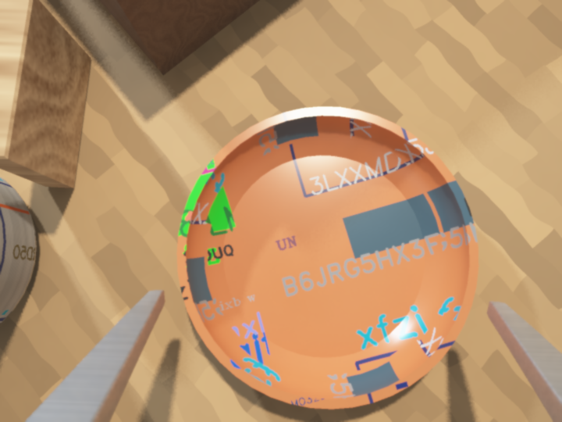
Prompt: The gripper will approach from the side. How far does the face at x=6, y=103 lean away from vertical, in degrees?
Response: 90

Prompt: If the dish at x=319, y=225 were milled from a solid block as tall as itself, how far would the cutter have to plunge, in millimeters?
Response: 16

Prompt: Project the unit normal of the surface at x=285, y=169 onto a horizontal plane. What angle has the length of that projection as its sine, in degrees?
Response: 0

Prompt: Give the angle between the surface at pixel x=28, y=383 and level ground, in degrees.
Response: 0

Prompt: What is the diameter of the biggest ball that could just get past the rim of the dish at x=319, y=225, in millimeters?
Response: 100

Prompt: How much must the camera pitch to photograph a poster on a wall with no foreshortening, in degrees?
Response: 81

